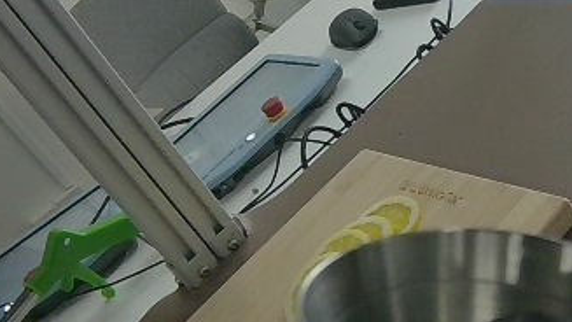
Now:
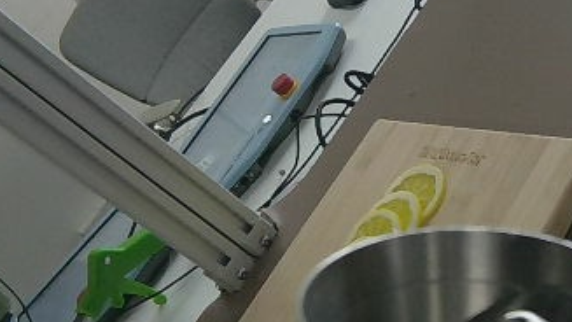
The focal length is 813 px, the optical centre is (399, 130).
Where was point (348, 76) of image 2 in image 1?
[341, 107]
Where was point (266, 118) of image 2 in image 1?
[250, 136]
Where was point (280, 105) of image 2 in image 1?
[266, 127]
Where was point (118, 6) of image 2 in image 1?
[121, 7]
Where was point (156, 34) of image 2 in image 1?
[152, 42]
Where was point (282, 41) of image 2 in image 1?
[279, 67]
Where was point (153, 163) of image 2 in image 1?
[142, 146]
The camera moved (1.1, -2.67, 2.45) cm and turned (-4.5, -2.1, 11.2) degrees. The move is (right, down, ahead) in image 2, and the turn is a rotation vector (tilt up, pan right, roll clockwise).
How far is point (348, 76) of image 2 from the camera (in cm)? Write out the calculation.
In image 1: (341, 107)
Lens distortion: small
Without the rotation = (341, 107) rotated by (4.5, 2.1, -11.2) degrees = (361, 52)
Parallax in y = 52 - 76 = -24 px
Pixels from centre = 52 - 130 = -78 px
Depth = (focal length × move down - pixels from centre × move ahead) / parallax = (813 × (-2.67) - (-78) × 2.45) / (-24) = (-2170.71 - (-191.1)) / (-24) = -1979.61 / (-24) = 82.5 cm
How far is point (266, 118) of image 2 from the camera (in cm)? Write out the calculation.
In image 1: (250, 136)
Lens distortion: small
Without the rotation = (250, 136) rotated by (4.5, 2.1, -11.2) degrees = (278, 98)
Parallax in y = 98 - 118 = -20 px
Pixels from centre = 98 - 130 = -32 px
Depth = (focal length × move down - pixels from centre × move ahead) / parallax = (813 × (-2.67) - (-32) × 2.45) / (-20) = (-2170.71 - (-78.4)) / (-20) = -2092.31 / (-20) = 104.6 cm
